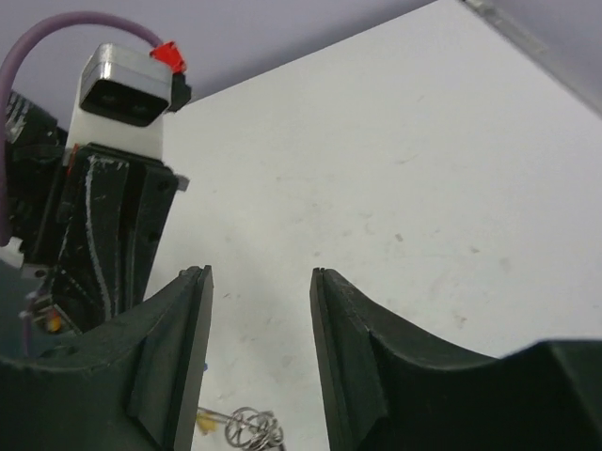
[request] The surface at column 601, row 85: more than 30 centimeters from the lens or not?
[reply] yep
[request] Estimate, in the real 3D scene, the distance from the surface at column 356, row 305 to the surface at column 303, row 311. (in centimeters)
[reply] Close to 41.7 centimeters.
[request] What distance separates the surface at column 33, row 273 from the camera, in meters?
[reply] Depth: 0.244 meters.
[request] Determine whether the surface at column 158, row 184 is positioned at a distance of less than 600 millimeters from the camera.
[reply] yep
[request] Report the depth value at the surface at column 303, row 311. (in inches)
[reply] About 20.2 inches from the camera.
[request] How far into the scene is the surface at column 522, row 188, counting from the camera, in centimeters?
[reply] Maybe 57.7 centimeters.
